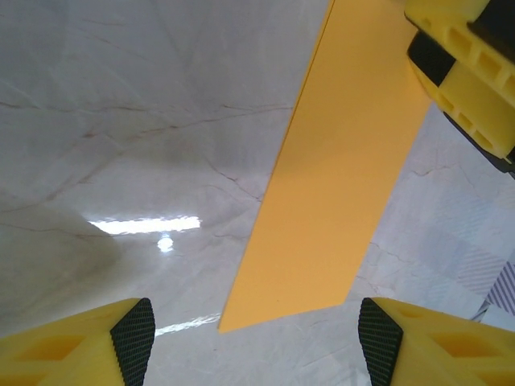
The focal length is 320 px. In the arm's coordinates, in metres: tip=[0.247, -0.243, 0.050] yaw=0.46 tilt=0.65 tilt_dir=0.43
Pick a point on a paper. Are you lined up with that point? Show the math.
Paper: at (364, 104)
Spot straight below the gripper: (199, 256)
Offset right in the image ≈ 0.083 m
Offset up in the image ≈ 0.046 m
Image right, in the arm's axes = (cos(yaw), sin(yaw)) = (cos(0.46), sin(0.46)) = (0.896, 0.444)
Image up, in the arm's axes = (-sin(yaw), cos(yaw)) = (-0.444, 0.896)
Move = offset right * image right + offset up * image up = 0.083 * (0.896, 0.444) + 0.046 * (-0.444, 0.896) = (0.054, 0.078) m
Target = tip + move = (0.247, -0.243) + (0.054, 0.078) = (0.301, -0.165) m
Distance to move = sqrt(0.054^2 + 0.078^2) = 0.095 m
Lined up (within 0.02 m)? 0.095 >= 0.02, so no
